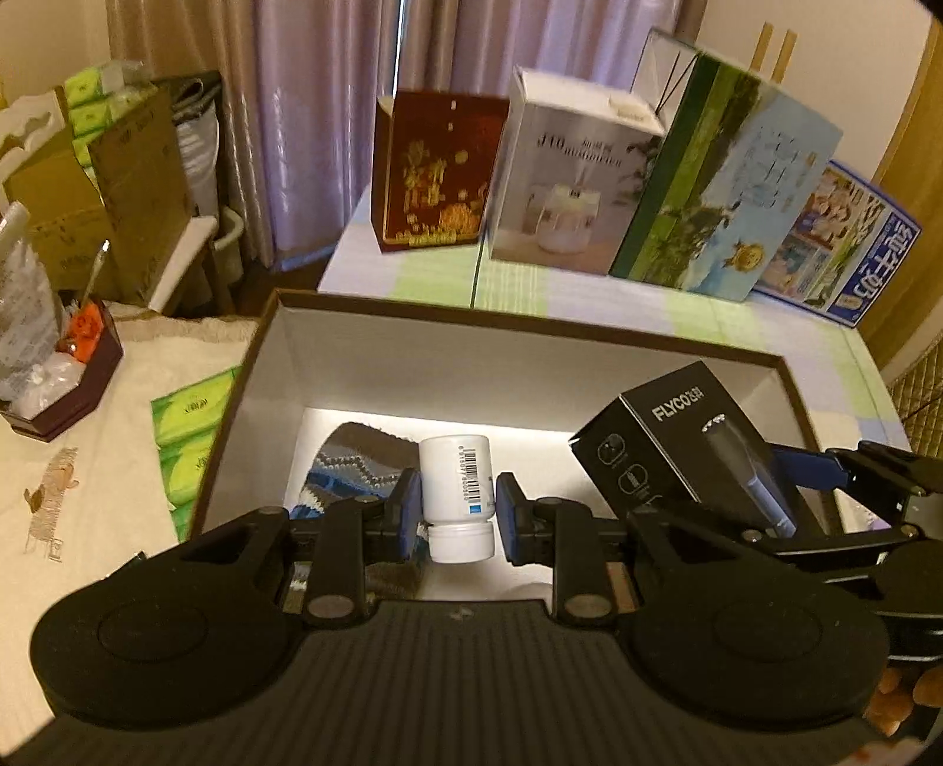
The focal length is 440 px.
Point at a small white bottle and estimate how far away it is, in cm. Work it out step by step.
Position in the image: (453, 464)
Edge pixels: (453, 435), (463, 562)
Span in pixels = √((463 - 453)² + (562 - 435)²) = 127 px
Physical span ≈ 4.4 cm
Depth = focal length × physical span / span in pixels = 440 × 4.4 / 127 = 15.2 cm
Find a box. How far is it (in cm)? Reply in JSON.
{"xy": [581, 145], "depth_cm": 33.9}
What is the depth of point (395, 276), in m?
0.41
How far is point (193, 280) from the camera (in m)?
1.02
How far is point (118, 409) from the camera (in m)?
0.56
